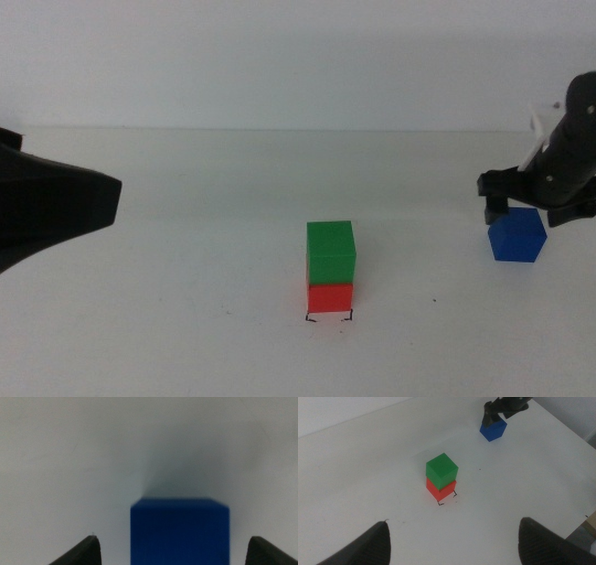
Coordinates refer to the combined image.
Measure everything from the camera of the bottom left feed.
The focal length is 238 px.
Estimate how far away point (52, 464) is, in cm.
16.5
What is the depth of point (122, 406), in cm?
16.2
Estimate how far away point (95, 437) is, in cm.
16.3
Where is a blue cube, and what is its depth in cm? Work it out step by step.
Location: (179, 542)
Endpoints: (130, 542), (229, 542)
Apparent size = 229 − 130 = 99 px
Actual size ≈ 4.8 cm
Depth = focal length × actual size / apparent size = 238 × 4.8 / 99 = 11.5 cm
